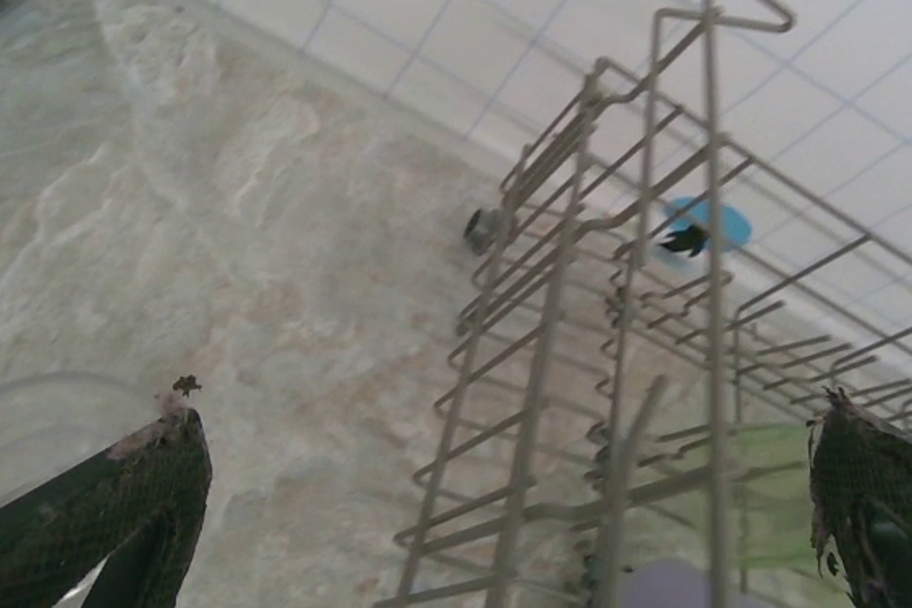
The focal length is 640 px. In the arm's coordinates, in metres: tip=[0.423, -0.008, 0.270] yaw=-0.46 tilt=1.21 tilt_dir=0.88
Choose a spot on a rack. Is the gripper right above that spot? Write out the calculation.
Rack: pixel (558, 474)
Spot straight below the gripper: below the image
Offset right in the image ≈ 0.186 m
Offset up in the image ≈ 0.089 m
Image right, in the arm's axes = (cos(yaw), sin(yaw)) = (cos(-0.46), sin(-0.46)) = (0.896, -0.444)
Image up, in the arm's axes = (-sin(yaw), cos(yaw)) = (0.444, 0.896)
Move = offset right × image right + offset up × image up = 0.186 × (0.896, -0.444) + 0.089 × (0.444, 0.896) = (0.206, -0.003) m
Goal = tip + move = (0.423, -0.008) + (0.206, -0.003) = (0.629, -0.011) m
Distance to move = √(0.206² + (-0.003)²) = 0.206 m
Lined up (within 0.02 m)? 0.206 ≥ 0.02, so no
